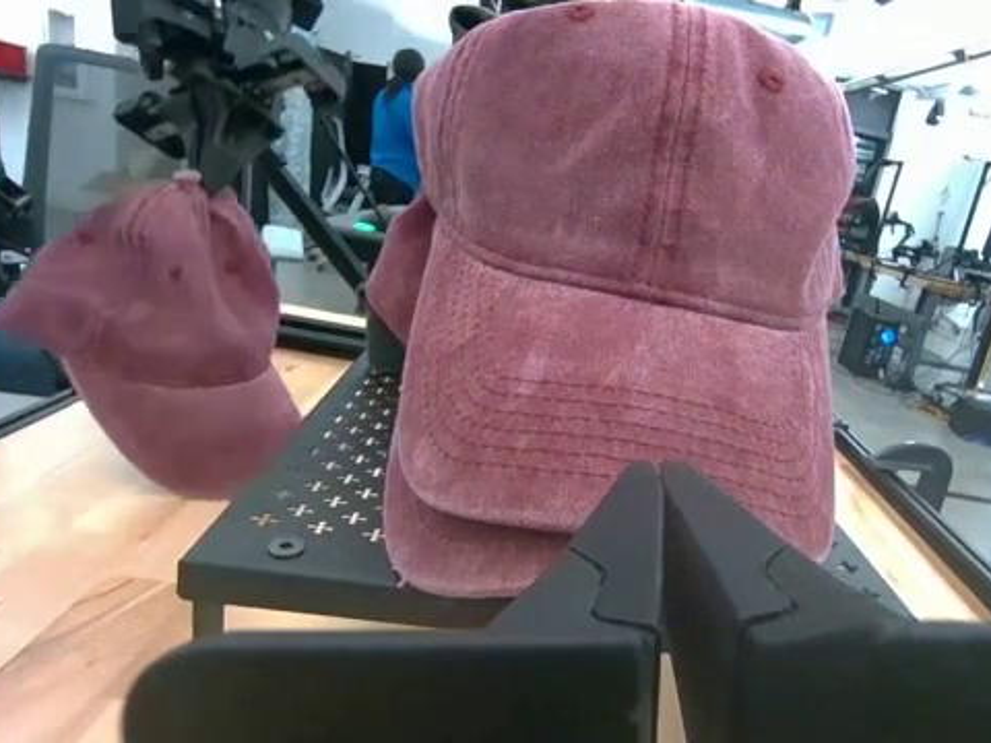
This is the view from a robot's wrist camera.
<question>State whether the hat at (162,327) appears left or right of the gripper.</question>
<answer>Left</answer>
<question>Moving forward 12 cm along where it's aimed, does the hand stay short of the hat at (162,327)?</question>
<answer>Yes</answer>
